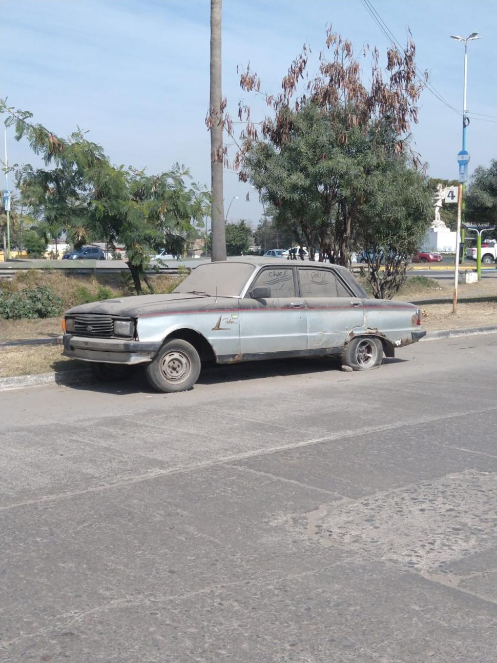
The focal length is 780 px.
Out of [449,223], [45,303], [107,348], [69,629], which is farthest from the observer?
[449,223]

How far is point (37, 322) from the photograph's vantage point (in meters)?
18.3

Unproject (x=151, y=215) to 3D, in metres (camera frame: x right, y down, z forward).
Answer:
(-1.70, -2.03, 13.64)

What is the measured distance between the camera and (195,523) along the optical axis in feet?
16.5

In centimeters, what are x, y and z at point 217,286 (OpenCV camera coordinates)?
(-42, -61, 1067)

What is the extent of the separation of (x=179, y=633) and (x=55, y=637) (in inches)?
22.3

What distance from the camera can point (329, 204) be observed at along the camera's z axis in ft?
51.2

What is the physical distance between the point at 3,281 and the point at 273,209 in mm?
9116

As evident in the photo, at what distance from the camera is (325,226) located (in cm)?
1625

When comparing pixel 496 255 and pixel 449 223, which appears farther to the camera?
pixel 449 223

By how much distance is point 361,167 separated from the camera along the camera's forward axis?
15.0m

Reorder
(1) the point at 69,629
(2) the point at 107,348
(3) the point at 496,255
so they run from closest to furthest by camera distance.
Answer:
1. (1) the point at 69,629
2. (2) the point at 107,348
3. (3) the point at 496,255

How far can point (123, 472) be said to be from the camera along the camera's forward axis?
20.5ft

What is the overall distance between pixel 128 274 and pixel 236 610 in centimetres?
1925

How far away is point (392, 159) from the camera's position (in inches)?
609

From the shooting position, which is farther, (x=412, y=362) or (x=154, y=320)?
(x=412, y=362)

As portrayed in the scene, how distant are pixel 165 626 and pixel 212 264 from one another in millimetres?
7937

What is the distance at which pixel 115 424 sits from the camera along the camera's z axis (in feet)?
26.4

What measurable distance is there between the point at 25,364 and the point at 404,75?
9.29m

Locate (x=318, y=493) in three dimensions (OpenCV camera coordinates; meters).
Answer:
(0.51, 1.17, 5.65)

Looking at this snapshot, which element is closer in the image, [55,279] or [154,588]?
[154,588]

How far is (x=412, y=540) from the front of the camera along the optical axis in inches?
187

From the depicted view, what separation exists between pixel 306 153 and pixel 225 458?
954 cm
